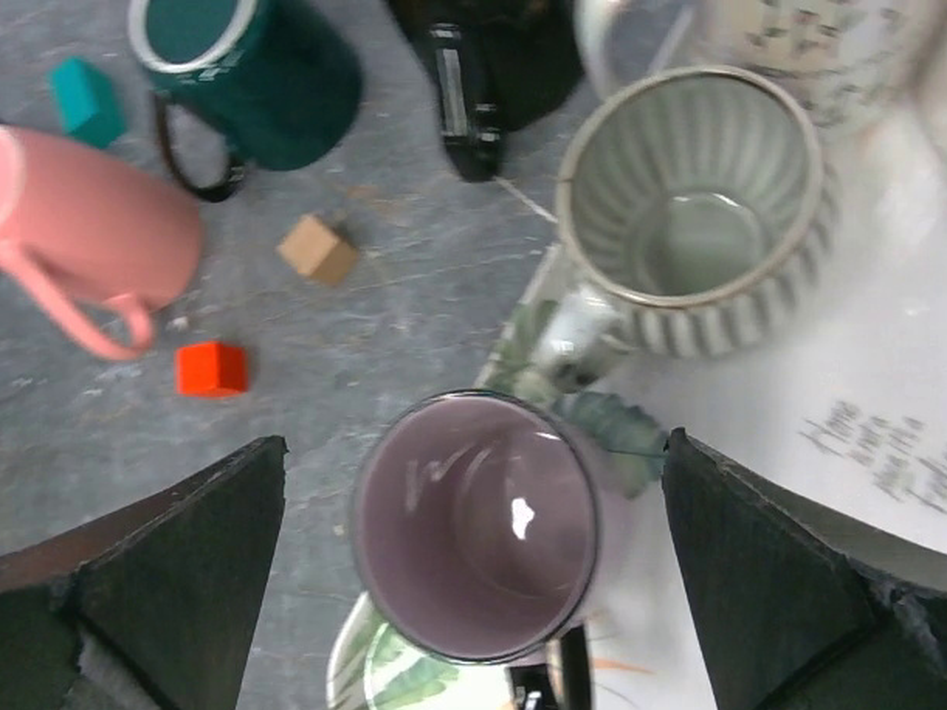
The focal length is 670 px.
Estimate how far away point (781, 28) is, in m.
0.21
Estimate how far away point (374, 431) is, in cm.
34.0
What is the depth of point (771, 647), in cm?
9.4
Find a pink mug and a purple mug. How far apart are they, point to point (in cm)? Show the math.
Pink mug: at (47, 208), depth: about 31.2 cm
Purple mug: at (490, 534), depth: about 29.8 cm
Difference across the image: about 25.6 cm
Depth difference = 31.2 - 29.8 = 1.4 cm
Straight-line distance = sqrt(difference across the image^2 + depth difference^2) = sqrt(25.6^2 + 1.4^2) = 25.6 cm
